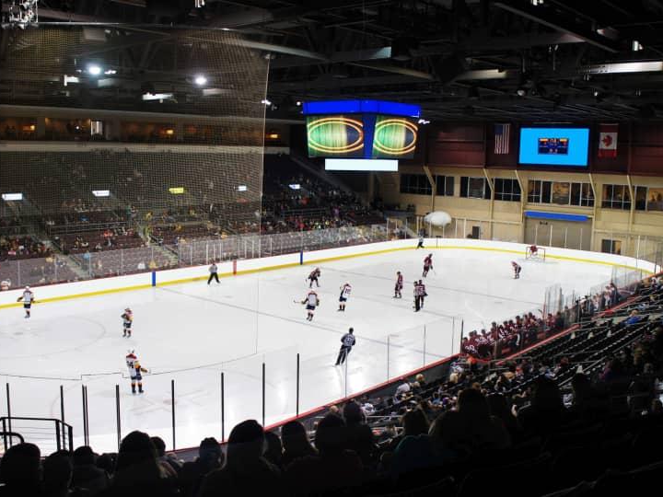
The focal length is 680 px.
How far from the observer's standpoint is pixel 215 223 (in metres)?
13.7

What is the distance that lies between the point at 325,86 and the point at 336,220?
1605 centimetres

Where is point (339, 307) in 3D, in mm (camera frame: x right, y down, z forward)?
(238, 1794, 20687)

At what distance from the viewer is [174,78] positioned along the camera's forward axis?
362 inches

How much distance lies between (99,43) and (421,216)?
36.0 metres

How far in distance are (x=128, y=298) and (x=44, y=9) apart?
43.6ft

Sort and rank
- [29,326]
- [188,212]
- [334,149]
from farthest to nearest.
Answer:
[334,149]
[29,326]
[188,212]

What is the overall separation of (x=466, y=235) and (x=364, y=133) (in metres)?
19.3

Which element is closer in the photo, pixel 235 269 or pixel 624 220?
pixel 235 269

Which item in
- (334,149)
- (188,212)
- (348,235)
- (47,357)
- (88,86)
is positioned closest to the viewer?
(88,86)

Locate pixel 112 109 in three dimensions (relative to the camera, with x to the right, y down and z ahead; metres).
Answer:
(-2.57, -1.64, 8.09)

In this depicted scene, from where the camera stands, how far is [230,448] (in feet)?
10.00

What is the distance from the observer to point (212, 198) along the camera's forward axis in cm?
1067

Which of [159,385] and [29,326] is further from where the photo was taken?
[29,326]

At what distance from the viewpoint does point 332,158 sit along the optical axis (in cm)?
2391

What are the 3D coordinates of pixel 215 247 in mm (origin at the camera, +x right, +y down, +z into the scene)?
(-3913, -47, 23088)

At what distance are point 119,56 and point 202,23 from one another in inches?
68.1

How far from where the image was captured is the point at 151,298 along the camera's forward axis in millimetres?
21885

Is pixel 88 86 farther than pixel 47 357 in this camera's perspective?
No

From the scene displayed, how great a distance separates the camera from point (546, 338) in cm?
1649

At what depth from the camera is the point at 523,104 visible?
2686 cm

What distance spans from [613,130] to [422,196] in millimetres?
12372

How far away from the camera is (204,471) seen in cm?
377
